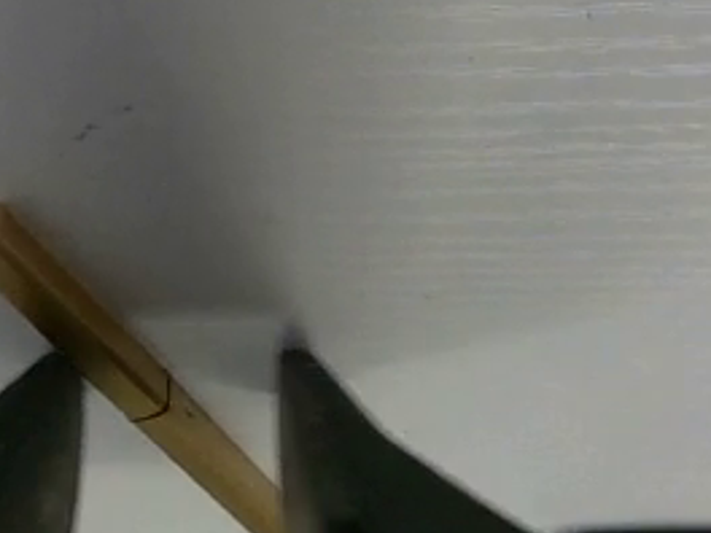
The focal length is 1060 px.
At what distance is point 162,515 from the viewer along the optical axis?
0.188 meters

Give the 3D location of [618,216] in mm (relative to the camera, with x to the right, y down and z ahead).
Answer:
(31, -6, 133)

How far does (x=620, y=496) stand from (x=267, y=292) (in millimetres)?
88

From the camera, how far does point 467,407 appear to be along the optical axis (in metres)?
0.165

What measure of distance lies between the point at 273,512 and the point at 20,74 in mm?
93

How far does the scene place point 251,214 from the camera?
0.127 metres

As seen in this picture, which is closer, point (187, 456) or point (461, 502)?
point (461, 502)

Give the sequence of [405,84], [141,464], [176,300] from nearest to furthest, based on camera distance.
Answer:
[405,84]
[176,300]
[141,464]

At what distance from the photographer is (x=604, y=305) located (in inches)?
5.79

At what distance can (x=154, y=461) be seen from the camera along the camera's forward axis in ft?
0.565

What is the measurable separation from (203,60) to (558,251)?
5.4cm

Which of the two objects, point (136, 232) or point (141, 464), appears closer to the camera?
point (136, 232)

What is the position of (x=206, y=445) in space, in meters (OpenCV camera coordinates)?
(-0.023, 0.027, 0.158)

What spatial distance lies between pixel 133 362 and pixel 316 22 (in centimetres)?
5.9

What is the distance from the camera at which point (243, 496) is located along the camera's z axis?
0.169 meters

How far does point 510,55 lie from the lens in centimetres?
11.1

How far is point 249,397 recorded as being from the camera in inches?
6.25

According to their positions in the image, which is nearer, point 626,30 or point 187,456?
point 626,30

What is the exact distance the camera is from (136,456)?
170mm

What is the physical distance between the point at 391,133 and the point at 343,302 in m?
0.031

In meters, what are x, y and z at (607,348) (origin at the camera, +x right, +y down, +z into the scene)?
(0.035, 0.012, 0.156)

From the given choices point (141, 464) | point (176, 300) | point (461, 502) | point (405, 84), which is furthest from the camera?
point (141, 464)

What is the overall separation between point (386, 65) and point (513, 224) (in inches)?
1.21
